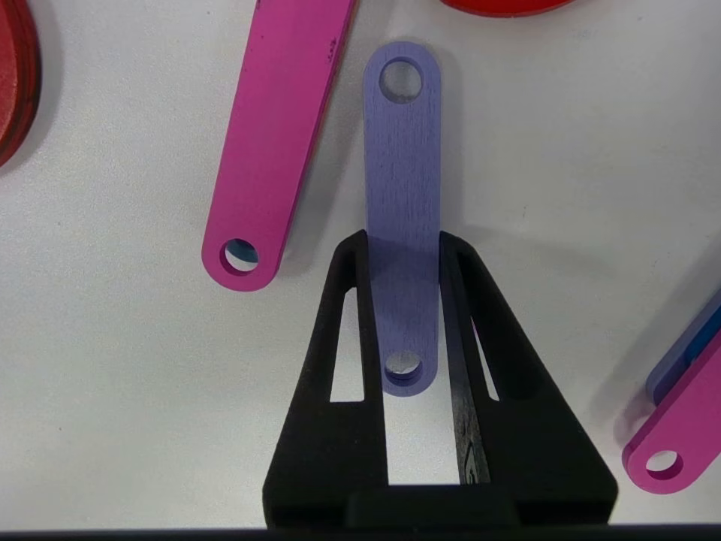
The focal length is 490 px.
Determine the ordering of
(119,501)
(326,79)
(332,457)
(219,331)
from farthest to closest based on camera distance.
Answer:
(119,501)
(219,331)
(326,79)
(332,457)

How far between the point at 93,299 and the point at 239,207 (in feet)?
0.185

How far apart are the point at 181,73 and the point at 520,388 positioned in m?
0.106

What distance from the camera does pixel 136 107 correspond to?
0.123m

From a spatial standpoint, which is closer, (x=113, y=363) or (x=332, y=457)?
(x=332, y=457)

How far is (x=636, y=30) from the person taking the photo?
4.27 inches

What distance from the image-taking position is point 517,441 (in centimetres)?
7.1

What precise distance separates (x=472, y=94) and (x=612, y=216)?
0.154ft

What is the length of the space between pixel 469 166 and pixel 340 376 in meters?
0.069

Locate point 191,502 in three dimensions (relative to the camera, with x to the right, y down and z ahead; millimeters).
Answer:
(-55, 76, 160)

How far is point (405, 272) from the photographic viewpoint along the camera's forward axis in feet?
0.386

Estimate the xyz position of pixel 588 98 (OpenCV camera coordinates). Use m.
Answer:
(0.054, -0.041, 0.113)

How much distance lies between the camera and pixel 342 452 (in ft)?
0.233

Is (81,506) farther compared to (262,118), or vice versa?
(81,506)

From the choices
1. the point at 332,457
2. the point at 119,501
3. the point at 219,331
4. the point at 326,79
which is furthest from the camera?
the point at 119,501

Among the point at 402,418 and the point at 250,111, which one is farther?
the point at 402,418

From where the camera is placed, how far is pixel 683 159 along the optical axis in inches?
4.55

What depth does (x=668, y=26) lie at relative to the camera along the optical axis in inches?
4.24

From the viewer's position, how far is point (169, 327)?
0.463 ft

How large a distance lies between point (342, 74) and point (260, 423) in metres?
0.103

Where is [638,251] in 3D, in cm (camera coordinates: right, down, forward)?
(7.2, -0.5, 12.3)

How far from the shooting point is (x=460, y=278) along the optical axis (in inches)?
4.08

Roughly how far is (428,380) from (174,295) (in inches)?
2.93
